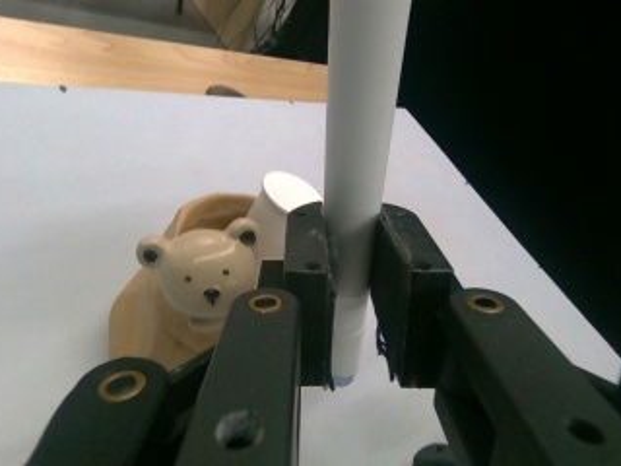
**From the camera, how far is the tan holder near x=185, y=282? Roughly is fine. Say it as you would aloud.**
Twelve centimetres.

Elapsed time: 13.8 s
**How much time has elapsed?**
The elapsed time is 13.8 s.

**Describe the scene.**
A black gripper holds a white cylindrical object upright over a pale tabletop. Behind it on the left is a tan holder with a bear figure on its front and a white object beside it. A strip of light wood runs along the far edge of the table, and the right side of the background is dark.

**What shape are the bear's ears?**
The bear's ears are round.

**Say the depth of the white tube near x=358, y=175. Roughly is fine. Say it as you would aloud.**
Nine centimetres.

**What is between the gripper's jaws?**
It is a long white tube-like object.

